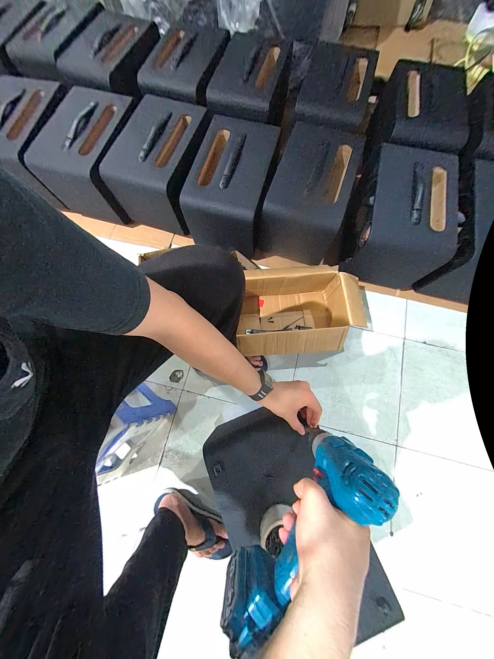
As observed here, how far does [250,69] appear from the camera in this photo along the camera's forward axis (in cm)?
85.8

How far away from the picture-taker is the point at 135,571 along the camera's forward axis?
0.447m

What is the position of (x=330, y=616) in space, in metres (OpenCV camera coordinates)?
(0.056, 0.195, 0.141)

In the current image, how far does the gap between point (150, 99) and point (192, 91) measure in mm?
174

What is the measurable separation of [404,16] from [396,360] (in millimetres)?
1798

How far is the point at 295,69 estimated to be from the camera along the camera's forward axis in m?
1.016

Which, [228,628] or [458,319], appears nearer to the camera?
[228,628]

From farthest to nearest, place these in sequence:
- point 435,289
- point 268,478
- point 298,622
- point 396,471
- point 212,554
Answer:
1. point 435,289
2. point 396,471
3. point 212,554
4. point 268,478
5. point 298,622

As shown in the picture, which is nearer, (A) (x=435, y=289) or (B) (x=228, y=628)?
(B) (x=228, y=628)

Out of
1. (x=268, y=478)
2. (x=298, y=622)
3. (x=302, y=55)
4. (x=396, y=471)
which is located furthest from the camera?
(x=302, y=55)

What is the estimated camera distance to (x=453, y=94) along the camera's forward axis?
2.763ft

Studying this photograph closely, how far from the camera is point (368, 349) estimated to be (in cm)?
81.7

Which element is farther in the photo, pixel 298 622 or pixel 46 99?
pixel 46 99

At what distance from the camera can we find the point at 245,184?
2.601ft

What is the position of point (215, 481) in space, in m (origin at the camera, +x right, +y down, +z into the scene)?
(-0.069, 0.327, 0.447)

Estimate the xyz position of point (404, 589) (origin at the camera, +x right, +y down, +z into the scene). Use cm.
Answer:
(47.9, 78.9, 62.9)

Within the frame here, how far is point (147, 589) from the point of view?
42.0 centimetres

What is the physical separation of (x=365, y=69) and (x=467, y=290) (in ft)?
3.158

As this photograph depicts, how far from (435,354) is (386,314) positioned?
0.228m

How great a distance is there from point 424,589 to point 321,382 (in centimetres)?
66.1

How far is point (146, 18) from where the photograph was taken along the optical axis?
939mm

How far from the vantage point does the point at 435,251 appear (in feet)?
2.204

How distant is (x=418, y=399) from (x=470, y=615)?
594 millimetres
